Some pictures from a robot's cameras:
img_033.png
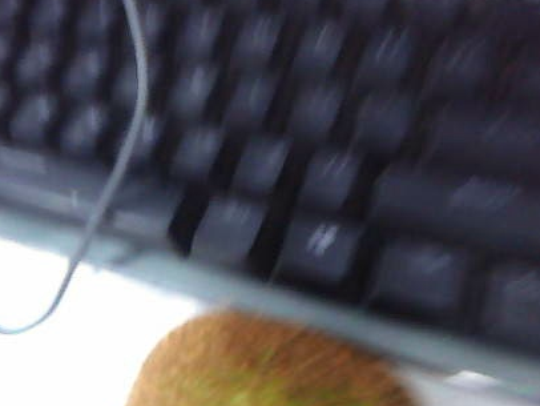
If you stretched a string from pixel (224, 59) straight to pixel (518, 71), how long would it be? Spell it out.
Eight centimetres.
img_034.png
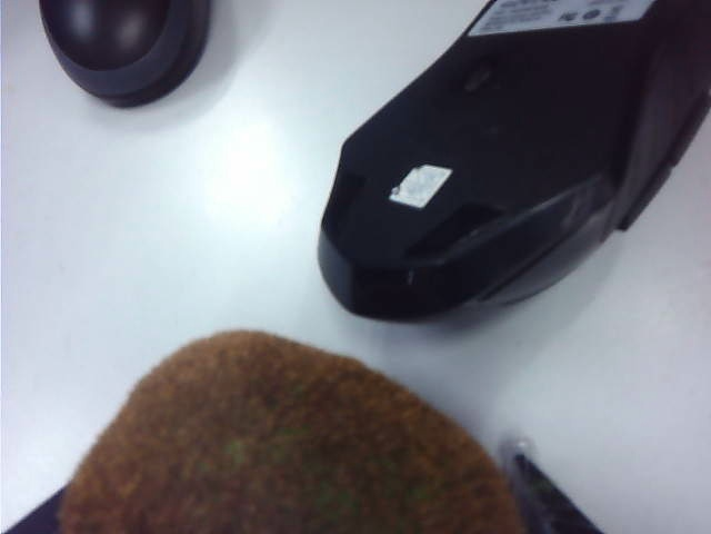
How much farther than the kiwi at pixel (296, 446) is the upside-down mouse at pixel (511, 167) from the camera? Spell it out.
Three centimetres.
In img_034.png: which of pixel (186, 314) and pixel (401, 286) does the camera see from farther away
Pixel (186, 314).
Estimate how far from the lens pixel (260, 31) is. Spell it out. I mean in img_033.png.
Eighteen centimetres.
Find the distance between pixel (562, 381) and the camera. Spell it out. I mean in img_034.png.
Eleven centimetres.
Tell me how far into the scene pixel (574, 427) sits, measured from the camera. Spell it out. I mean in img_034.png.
Eleven centimetres.
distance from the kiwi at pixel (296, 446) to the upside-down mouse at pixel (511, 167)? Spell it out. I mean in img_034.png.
Six centimetres.
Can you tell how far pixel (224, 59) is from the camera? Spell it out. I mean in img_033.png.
Eighteen centimetres.
